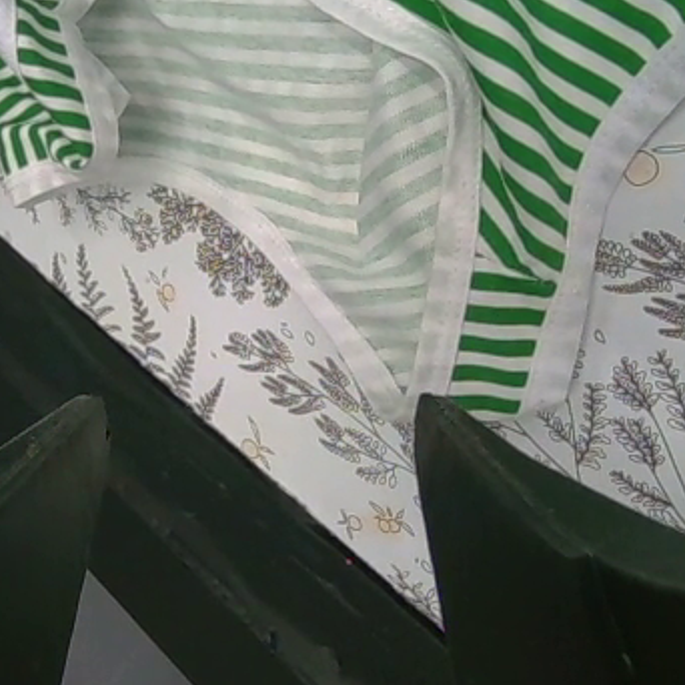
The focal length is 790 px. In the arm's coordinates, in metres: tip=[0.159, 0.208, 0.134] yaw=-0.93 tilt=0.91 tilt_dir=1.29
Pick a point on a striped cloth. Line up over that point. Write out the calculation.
Striped cloth: pixel (401, 41)
Where the gripper would land: (473, 325)
Offset right in the picture ≈ -0.021 m
Offset up in the picture ≈ 0.078 m
Picture right, in the arm's axes = (cos(yaw), sin(yaw)) = (cos(-0.93), sin(-0.93)) = (0.598, -0.802)
Picture up, in the arm's axes = (-sin(yaw), cos(yaw)) = (0.802, 0.598)
Move = offset right × picture right + offset up × picture up = -0.021 × (0.598, -0.802) + 0.078 × (0.802, 0.598) = (0.050, 0.063) m
Goal = tip + move = (0.159, 0.208) + (0.050, 0.063) = (0.209, 0.271) m
Distance to move = √(0.050² + 0.063²) = 0.080 m
Lined up already (within 0.02 m)? 0.080 ≥ 0.02, so no
